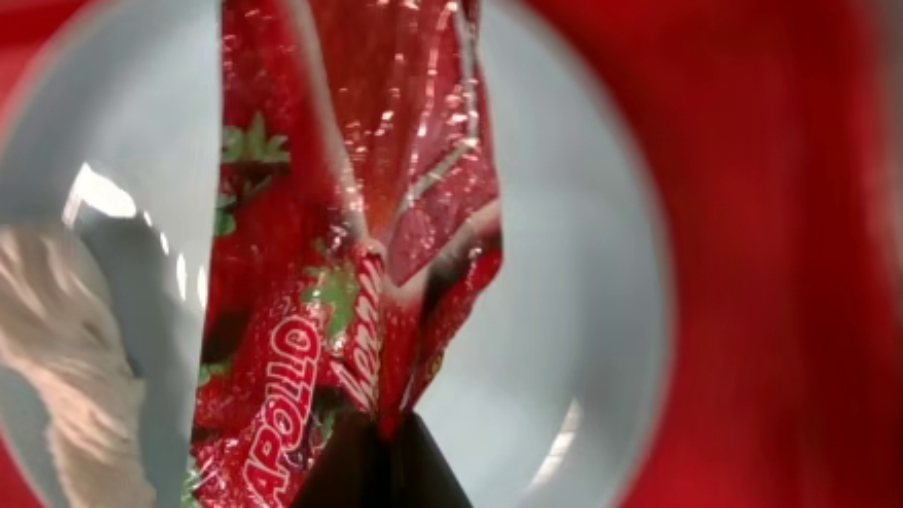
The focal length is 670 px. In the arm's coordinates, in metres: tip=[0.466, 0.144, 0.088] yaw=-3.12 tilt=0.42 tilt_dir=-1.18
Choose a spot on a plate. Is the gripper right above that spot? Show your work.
Plate: at (539, 408)
Going straight down, the gripper lands at: (434, 311)
Error right in the picture ≈ 0.028 m
Error up in the picture ≈ -0.024 m
Picture right, in the arm's axes = (cos(yaw), sin(yaw)) = (cos(-3.12), sin(-3.12)) = (-1.000, -0.022)
Picture up, in the arm's axes = (-sin(yaw), cos(yaw)) = (0.022, -1.000)
Move = error right × picture right + error up × picture up = 0.028 × (-1.000, -0.022) + (-0.024) × (0.022, -1.000) = (-0.029, 0.023) m
New position = tip + move = (0.466, 0.144) + (-0.029, 0.023) = (0.437, 0.167) m
Length of the move = √((-0.029)² + 0.023²) = 0.037 m
Lined up (within 0.02 m)? 0.037 ≥ 0.02, so no
